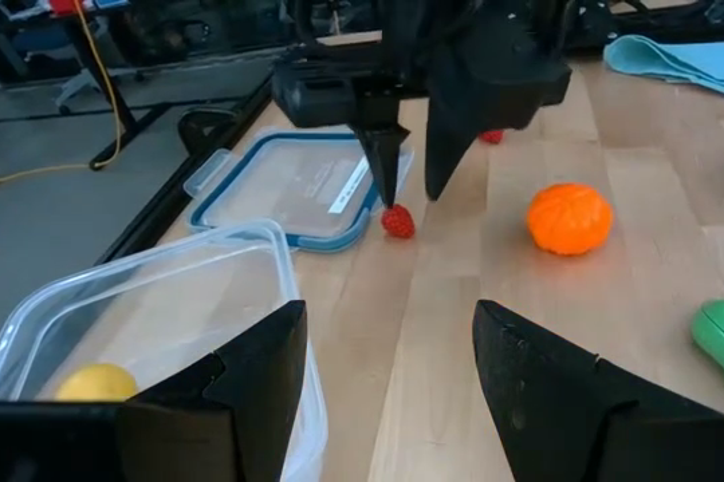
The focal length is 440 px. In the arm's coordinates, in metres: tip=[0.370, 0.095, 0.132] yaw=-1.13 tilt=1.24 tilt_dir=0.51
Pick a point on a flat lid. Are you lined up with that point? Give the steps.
Flat lid: at (283, 188)
Spot straight below the gripper: below the picture
Gap right in the picture ≈ -0.104 m
Gap up in the picture ≈ 0.281 m
Picture right, in the arm's axes = (cos(yaw), sin(yaw)) = (cos(-1.13), sin(-1.13)) = (0.427, -0.904)
Picture up, in the arm's axes = (-sin(yaw), cos(yaw)) = (0.904, 0.427)
Move = gap right · picture right + gap up · picture up = -0.104 · (0.427, -0.904) + 0.281 · (0.904, 0.427) = (0.210, 0.214) m
New position = tip + move = (0.370, 0.095) + (0.210, 0.214) = (0.580, 0.309) m
Distance to move = √(0.210² + 0.214²) = 0.300 m
Lined up (within 0.02 m)? 0.300 ≥ 0.02, so no
